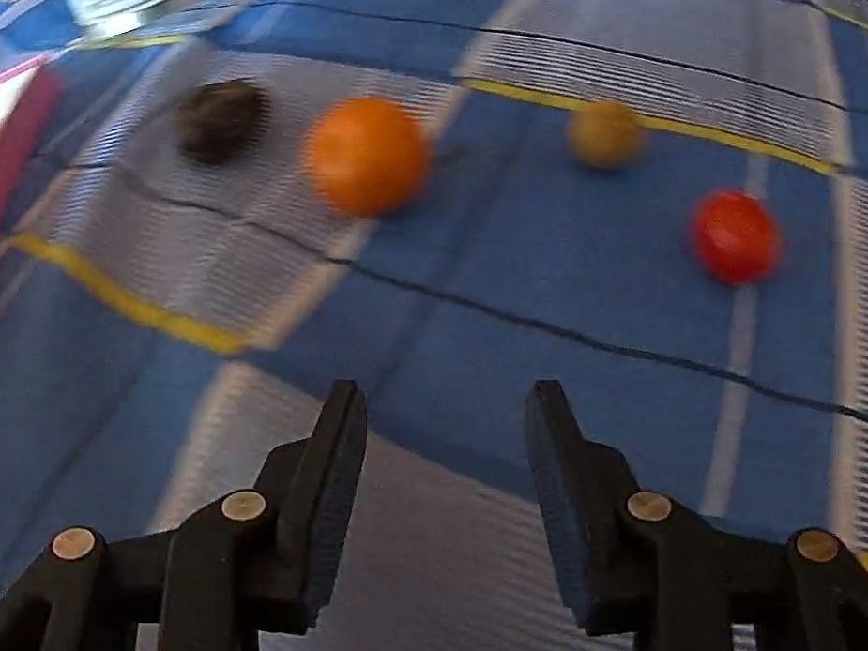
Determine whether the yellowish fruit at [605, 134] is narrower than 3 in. Yes.
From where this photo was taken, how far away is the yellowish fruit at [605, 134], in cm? 19.6 cm.
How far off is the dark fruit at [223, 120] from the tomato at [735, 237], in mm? 192 mm.
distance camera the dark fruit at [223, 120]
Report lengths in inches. 8.6 in.
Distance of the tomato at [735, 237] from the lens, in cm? 15.9 cm.
